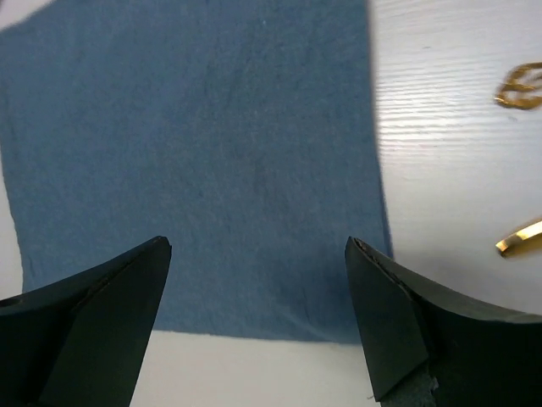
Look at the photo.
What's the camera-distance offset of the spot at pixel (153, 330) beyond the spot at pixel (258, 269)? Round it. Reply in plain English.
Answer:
6 cm behind.
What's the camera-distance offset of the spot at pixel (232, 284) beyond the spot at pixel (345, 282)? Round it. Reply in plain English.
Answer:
5 cm behind.
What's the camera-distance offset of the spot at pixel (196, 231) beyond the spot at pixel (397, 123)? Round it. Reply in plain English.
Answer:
9 cm behind.
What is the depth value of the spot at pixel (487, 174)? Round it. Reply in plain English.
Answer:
The depth is 20 cm.
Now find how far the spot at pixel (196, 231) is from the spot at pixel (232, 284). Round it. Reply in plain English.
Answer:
Close to 6 cm.
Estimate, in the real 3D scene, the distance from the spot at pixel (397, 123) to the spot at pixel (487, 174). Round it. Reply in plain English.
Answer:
It comes to 6 cm.
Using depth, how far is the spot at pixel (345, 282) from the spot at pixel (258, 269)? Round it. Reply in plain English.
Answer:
About 7 cm.
